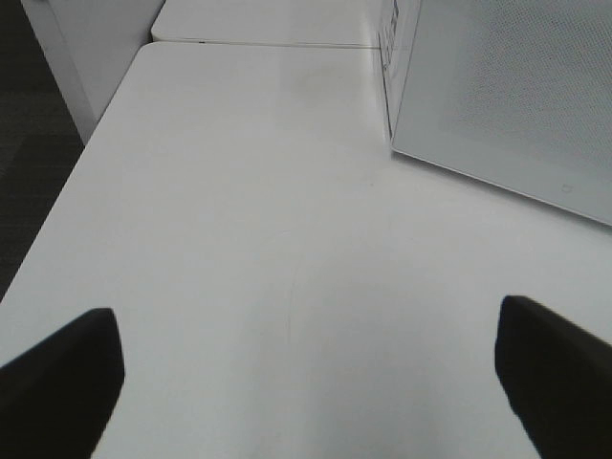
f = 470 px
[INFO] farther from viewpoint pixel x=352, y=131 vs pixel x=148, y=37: Pixel x=148, y=37.
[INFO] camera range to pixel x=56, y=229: 46.1 centimeters.
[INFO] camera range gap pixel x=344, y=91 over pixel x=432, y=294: 20.8 centimeters.
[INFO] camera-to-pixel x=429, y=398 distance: 35.0 centimeters.
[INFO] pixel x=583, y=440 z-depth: 8.8 centimeters.
